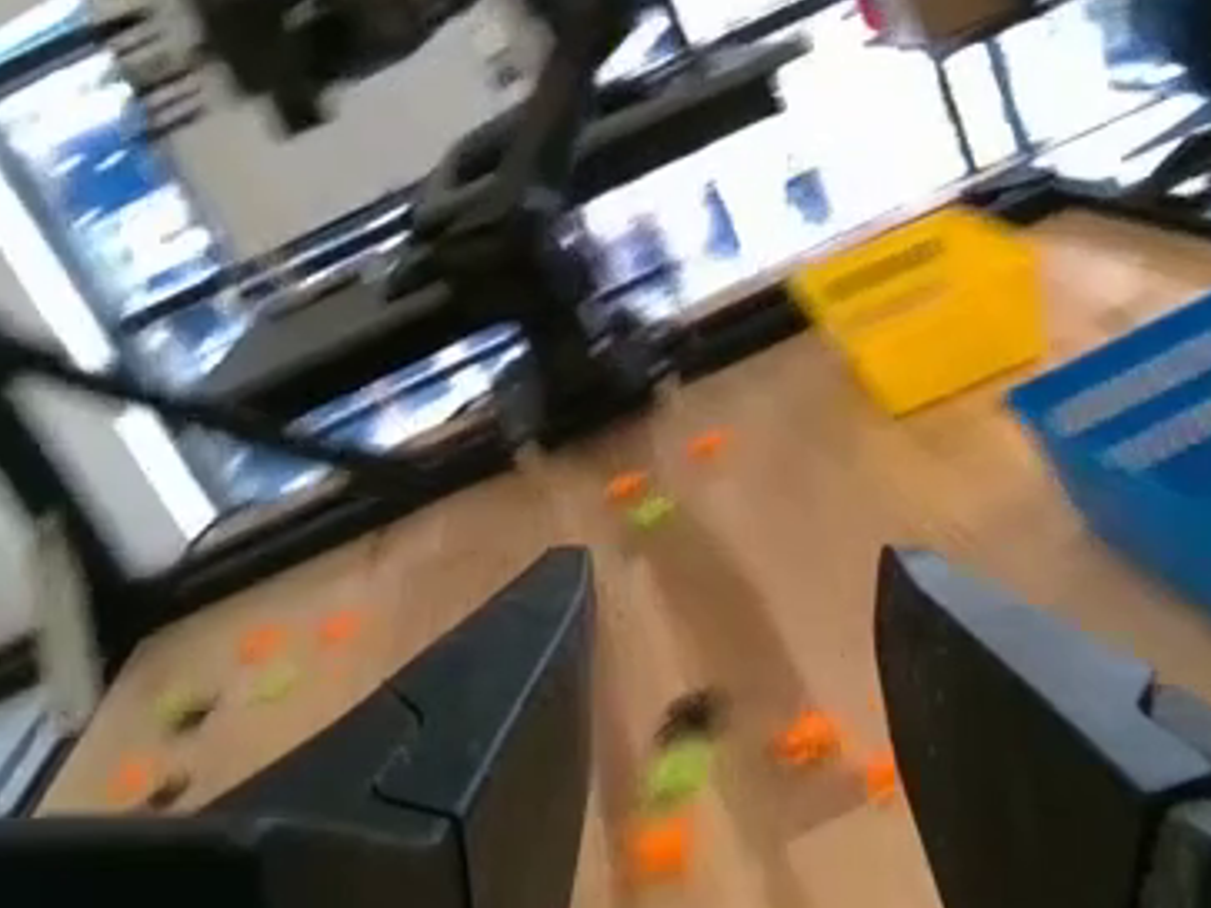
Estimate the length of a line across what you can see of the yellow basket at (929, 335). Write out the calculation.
True size ≈ 10.6 cm
Opposite edges: (839, 346), (1037, 264)
Apparent size = √((1037 - 839)² + (346 - 264)²) = 214 px
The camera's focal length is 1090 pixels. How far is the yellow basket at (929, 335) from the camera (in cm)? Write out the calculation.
Depth = focal length · true size / apparent size = 1090 · 10.6 / 214 = 54.0 cm
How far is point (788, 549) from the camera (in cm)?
50.6
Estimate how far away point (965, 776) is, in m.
0.084
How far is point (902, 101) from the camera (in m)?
3.061
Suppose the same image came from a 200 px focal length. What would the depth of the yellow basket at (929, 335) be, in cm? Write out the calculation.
Depth = focal length · true size / apparent size = 200 · 10.6 / 214 = 9.9 cm
